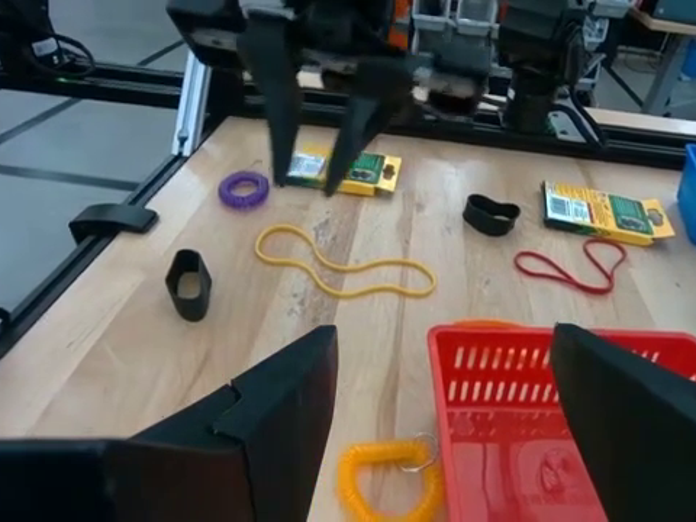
- gripper left or right of the red basket seen at x=516, y=477?
- Left
- Can you tell me whether moving the gripper 6 centimeters forward would bring its fingertips beyond the red basket seen at x=516, y=477? Yes or no?
- No
